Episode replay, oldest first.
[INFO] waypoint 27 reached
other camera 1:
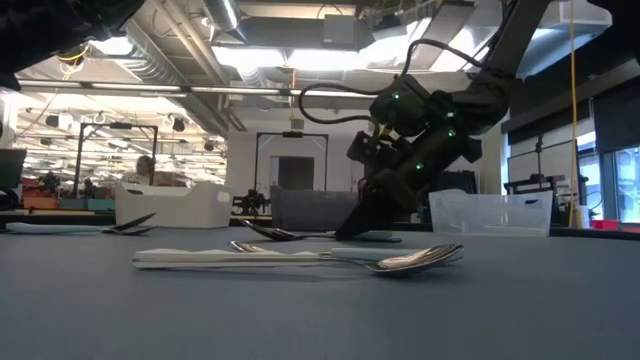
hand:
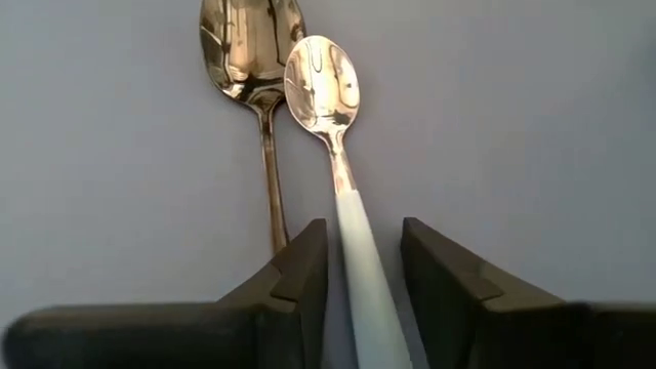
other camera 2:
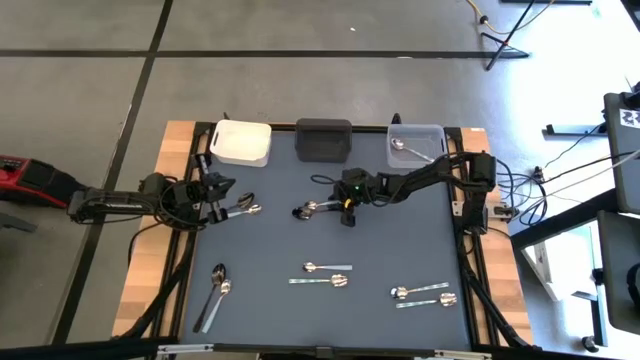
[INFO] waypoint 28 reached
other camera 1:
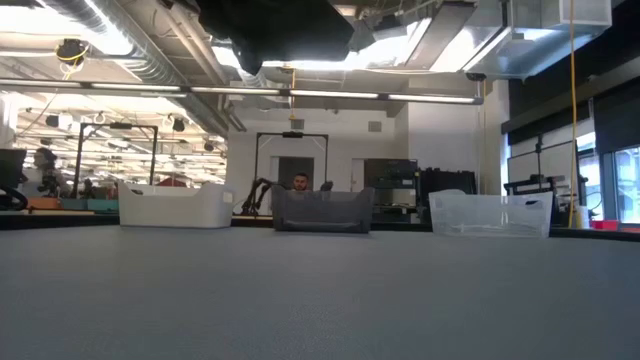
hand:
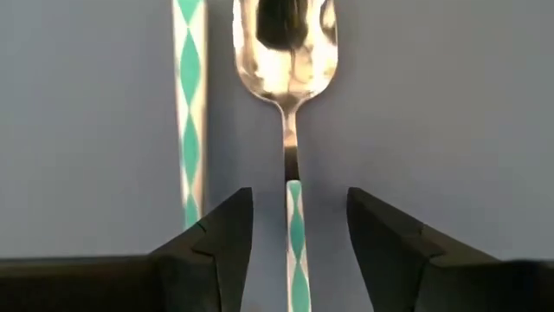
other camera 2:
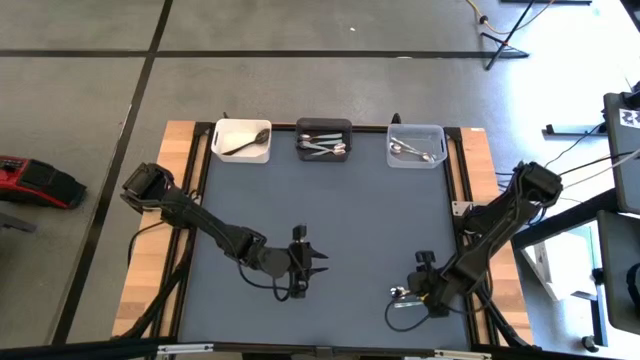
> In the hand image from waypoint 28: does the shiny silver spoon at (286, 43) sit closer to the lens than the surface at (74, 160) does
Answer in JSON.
{"value": true}
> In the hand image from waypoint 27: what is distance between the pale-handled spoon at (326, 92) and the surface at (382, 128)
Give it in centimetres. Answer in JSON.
{"value_cm": 2.7}
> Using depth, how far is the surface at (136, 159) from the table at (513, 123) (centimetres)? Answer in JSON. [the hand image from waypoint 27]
{"value_cm": 14.4}
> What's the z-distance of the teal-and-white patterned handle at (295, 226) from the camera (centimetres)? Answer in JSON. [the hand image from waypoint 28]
{"value_cm": 11.2}
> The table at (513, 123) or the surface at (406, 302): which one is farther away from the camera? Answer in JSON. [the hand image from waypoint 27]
{"value": "table at (513, 123)"}
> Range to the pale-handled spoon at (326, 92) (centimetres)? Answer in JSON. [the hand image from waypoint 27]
{"value_cm": 11.6}
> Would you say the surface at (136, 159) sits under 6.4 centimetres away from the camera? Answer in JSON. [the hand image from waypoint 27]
{"value": false}
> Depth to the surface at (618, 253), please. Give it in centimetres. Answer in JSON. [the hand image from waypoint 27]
{"value_cm": 10.7}
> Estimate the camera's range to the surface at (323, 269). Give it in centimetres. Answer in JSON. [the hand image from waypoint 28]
{"value_cm": 11.9}
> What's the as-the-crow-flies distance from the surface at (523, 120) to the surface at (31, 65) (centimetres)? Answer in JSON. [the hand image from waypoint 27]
{"value_cm": 20.7}
